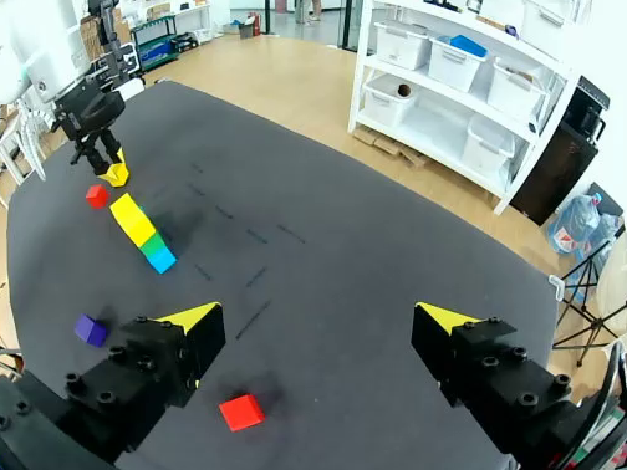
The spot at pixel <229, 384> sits 0.235 m from the camera.
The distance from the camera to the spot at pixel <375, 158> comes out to 1.505 m.
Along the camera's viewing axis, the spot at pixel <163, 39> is 2.326 m out.
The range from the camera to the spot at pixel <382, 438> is 0.203 m.
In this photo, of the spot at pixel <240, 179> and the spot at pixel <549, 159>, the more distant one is the spot at pixel <549, 159>.
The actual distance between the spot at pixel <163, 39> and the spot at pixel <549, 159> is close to 4.185 m.
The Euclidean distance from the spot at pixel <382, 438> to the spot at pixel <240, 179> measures 0.402 m.
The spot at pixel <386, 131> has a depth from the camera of 1.459 m.
